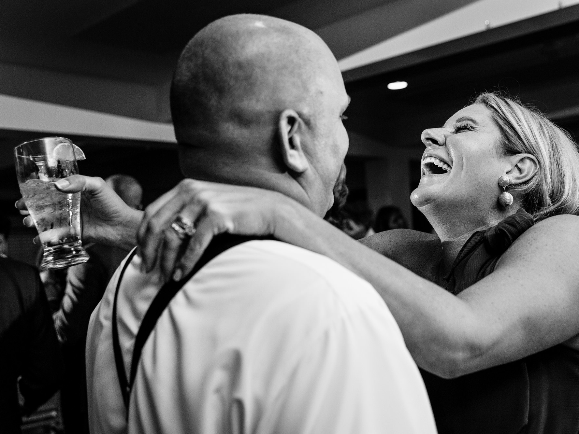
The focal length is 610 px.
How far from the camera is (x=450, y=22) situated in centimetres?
446

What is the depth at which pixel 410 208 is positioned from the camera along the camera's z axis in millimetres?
10834

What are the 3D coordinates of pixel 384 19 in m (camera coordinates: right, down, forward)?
(0.75, -1.57, 4.79)

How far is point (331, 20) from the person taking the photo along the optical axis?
16.4 ft

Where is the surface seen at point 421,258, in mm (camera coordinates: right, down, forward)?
(364, 115, 1659)

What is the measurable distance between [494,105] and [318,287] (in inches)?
43.8

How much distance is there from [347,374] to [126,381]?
0.36m

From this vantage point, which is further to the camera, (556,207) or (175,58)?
(175,58)

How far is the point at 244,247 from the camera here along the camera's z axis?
777 millimetres

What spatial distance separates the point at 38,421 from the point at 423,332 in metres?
5.47

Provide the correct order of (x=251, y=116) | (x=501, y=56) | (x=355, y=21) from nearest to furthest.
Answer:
(x=251, y=116), (x=355, y=21), (x=501, y=56)

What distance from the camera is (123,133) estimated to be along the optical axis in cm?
605

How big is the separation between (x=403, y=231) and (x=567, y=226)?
572 mm

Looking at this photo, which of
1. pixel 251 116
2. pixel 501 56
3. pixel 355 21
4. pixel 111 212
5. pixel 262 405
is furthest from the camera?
pixel 501 56

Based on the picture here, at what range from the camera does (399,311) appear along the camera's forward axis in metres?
0.92

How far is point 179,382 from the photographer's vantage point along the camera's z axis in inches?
28.9

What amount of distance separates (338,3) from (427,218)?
11.3 feet

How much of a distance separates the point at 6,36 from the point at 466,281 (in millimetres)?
4551

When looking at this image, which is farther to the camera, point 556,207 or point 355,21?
point 355,21

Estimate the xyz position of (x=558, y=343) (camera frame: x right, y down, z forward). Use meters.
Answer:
(0.54, 0.25, 1.20)

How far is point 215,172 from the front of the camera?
88 centimetres

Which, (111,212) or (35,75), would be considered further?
(35,75)

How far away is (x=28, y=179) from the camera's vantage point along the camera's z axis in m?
1.26
